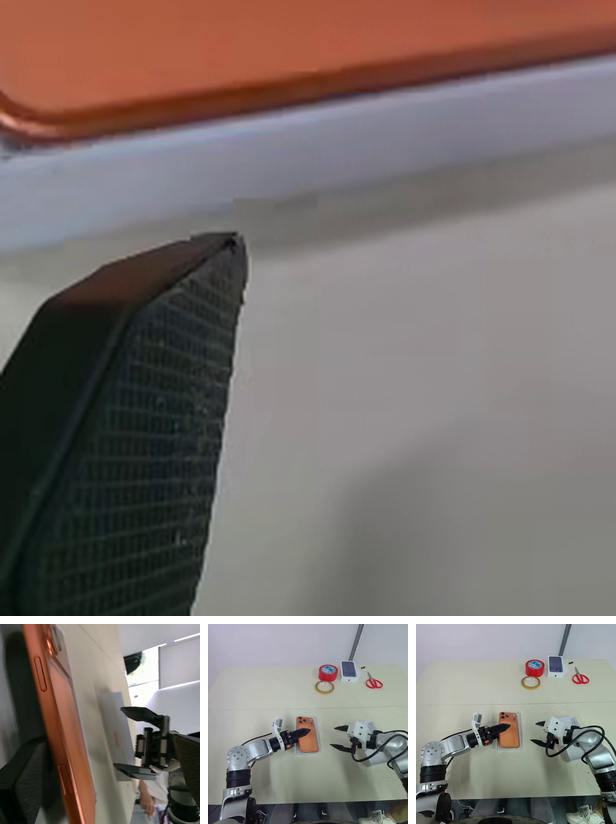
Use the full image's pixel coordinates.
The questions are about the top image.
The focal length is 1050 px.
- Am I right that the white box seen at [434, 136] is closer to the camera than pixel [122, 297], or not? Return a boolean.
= False
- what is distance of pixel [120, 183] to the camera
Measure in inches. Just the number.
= 5.8
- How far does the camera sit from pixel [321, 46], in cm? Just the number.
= 14.7
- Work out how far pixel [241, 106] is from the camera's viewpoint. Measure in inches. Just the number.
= 5.7
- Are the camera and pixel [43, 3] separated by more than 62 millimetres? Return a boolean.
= True
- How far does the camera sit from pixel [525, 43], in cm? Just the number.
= 15.4
